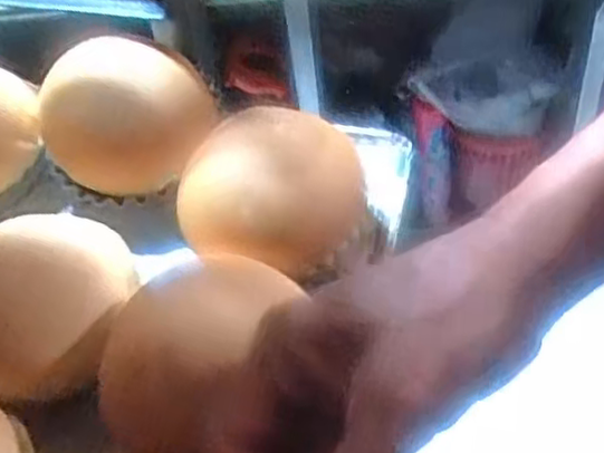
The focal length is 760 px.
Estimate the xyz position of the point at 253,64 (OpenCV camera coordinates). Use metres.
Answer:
(-0.079, -0.272, 1.255)

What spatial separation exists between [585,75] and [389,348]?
120.5 cm

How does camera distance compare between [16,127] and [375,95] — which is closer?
[16,127]

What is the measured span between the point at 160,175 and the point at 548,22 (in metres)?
0.93

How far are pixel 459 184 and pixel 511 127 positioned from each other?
173 millimetres

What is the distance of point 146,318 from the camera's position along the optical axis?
324 mm

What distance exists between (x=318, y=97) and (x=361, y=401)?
3.801 feet

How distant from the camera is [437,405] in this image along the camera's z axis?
0.759ft

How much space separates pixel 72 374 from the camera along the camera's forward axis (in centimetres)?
35.5

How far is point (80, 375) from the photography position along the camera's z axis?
356mm

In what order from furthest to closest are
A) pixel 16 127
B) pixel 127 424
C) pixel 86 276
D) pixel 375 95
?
1. pixel 375 95
2. pixel 16 127
3. pixel 86 276
4. pixel 127 424

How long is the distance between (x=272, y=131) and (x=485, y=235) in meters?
0.14

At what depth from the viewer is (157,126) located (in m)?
0.41

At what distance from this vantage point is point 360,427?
0.23m

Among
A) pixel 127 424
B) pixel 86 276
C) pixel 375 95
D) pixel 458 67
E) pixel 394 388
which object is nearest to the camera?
pixel 394 388

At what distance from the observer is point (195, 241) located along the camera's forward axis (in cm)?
38.0

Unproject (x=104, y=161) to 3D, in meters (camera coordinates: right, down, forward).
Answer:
(-0.104, -0.036, 0.412)

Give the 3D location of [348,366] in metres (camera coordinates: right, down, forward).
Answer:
(0.016, 0.045, 0.250)

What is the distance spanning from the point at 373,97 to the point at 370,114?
0.05 m

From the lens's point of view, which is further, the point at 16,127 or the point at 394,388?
the point at 16,127

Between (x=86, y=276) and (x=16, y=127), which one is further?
(x=16, y=127)

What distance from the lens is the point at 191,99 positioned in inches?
16.02

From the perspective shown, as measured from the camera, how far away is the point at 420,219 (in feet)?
5.08
